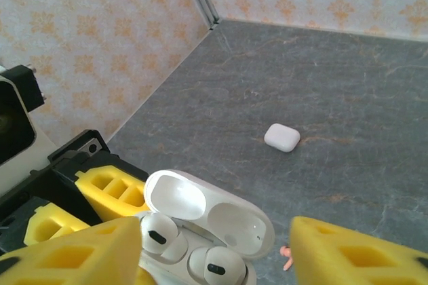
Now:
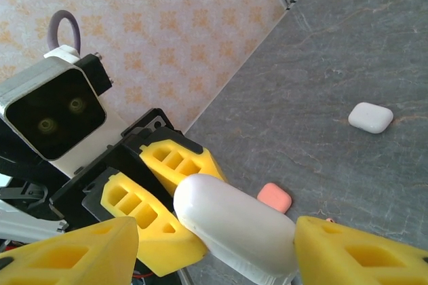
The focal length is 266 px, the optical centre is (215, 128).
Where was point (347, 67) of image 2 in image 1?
[263, 90]
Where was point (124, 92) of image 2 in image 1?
hidden
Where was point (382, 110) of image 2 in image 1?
[291, 131]
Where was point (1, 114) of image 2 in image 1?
out of view
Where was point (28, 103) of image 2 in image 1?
moved
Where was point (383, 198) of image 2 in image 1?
[293, 210]
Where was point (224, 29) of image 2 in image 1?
[148, 41]
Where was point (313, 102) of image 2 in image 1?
[234, 120]
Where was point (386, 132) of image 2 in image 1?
[294, 151]
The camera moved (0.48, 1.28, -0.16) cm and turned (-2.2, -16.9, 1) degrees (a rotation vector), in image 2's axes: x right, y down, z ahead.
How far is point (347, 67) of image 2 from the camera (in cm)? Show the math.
Match in image 1: (263, 90)
Lens distortion: small
Without the rotation = (263, 90) rotated by (2.2, 16.9, -1) degrees = (351, 73)
Shift in y = 73 - 67 = 6 px, too small to triangulate
Depth ≈ 51.9 cm
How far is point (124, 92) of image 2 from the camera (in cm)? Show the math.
Match in image 1: hidden, so can't triangulate
Depth ≈ 72.5 cm
